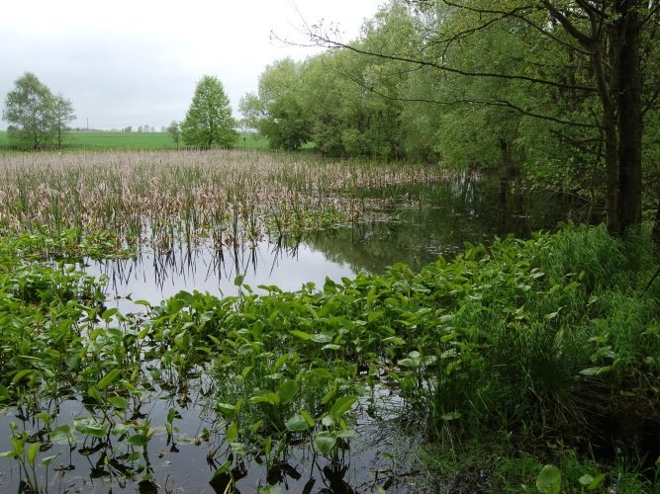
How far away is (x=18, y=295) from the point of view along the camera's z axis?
19.7ft

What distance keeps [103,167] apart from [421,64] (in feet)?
47.7

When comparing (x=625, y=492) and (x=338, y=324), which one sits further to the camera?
(x=338, y=324)

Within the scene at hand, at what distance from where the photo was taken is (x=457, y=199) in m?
17.8

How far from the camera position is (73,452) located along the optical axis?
11.0 feet

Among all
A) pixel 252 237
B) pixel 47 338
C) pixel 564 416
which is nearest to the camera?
pixel 564 416

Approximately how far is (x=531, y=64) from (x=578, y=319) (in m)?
9.24

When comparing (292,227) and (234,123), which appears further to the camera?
(234,123)

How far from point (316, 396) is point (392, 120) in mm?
30846

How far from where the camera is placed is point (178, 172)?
1645cm

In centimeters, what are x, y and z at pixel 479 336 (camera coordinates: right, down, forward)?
(131, 78, 437)

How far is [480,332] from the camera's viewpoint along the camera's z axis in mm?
4178

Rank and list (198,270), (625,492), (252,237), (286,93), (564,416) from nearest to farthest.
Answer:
(625,492)
(564,416)
(198,270)
(252,237)
(286,93)

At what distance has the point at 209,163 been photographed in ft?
68.4

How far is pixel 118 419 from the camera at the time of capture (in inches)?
149

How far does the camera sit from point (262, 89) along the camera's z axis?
5128cm

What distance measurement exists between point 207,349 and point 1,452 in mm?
1516

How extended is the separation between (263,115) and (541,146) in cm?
4203

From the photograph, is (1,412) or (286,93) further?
(286,93)

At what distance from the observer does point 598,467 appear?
2.95 m

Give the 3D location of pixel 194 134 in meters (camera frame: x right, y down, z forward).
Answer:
(-12.83, -10.64, 47.93)

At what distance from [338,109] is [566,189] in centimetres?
2462

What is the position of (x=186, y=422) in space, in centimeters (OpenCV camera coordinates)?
(-106, 130, 374)
